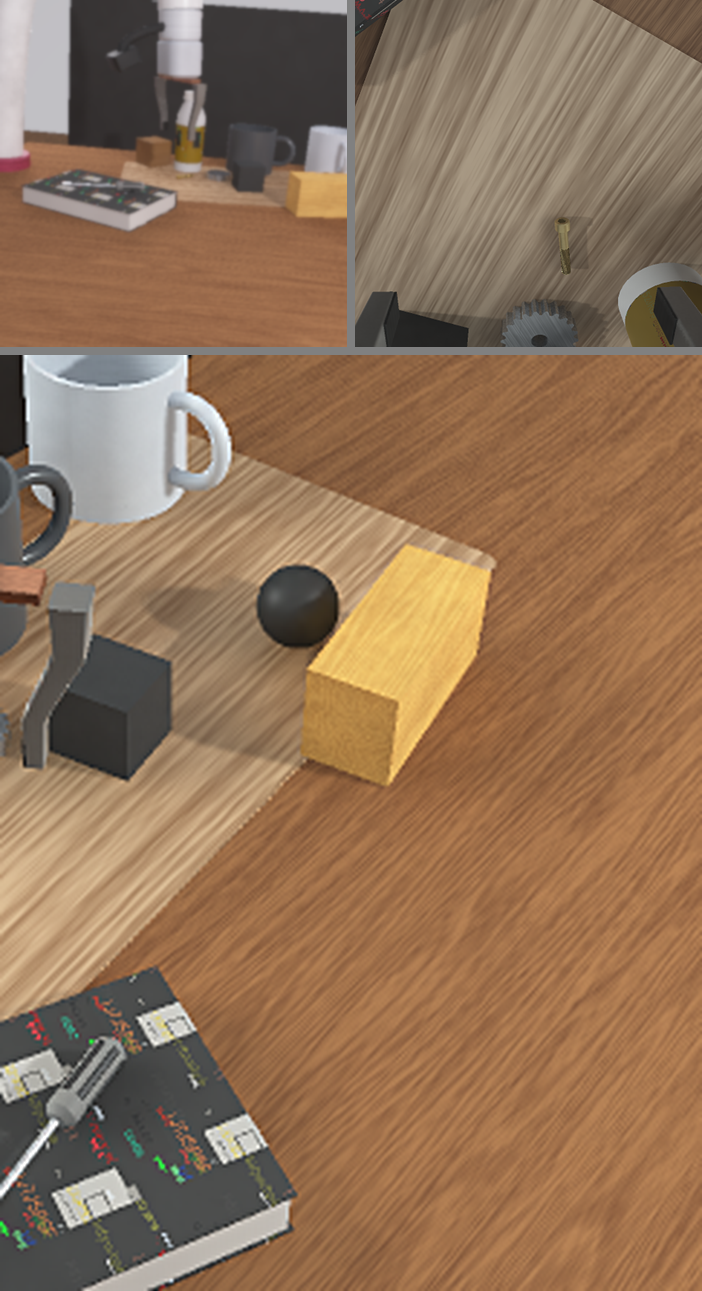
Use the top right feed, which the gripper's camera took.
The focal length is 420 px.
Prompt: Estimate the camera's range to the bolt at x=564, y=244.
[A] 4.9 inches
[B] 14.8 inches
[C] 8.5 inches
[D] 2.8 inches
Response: C

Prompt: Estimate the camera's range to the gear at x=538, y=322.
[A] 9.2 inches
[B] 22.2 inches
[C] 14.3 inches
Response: A

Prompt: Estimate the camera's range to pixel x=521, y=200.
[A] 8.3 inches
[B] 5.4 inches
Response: A

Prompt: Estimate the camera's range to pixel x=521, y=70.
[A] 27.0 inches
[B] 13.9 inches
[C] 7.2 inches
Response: C

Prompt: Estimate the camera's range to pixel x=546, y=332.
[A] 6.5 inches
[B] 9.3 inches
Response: B

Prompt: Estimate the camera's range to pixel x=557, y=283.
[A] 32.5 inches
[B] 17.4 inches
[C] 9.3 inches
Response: C

